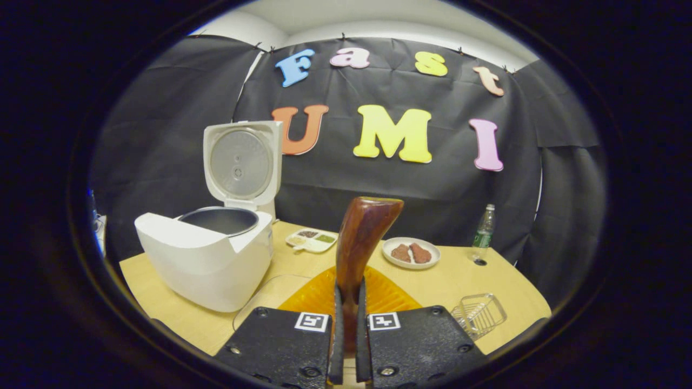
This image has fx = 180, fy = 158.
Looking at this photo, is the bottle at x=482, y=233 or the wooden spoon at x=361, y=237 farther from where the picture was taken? The bottle lies farther out.
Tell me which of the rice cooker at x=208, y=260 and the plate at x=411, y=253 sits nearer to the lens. The rice cooker, I think.
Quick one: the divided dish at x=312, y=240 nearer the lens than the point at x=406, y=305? no
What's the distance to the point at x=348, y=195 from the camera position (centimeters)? It's 75.8 cm away.
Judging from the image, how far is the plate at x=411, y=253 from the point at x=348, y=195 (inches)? Around 15.1 in.
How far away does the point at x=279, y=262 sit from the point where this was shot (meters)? Its depth is about 0.414 m.
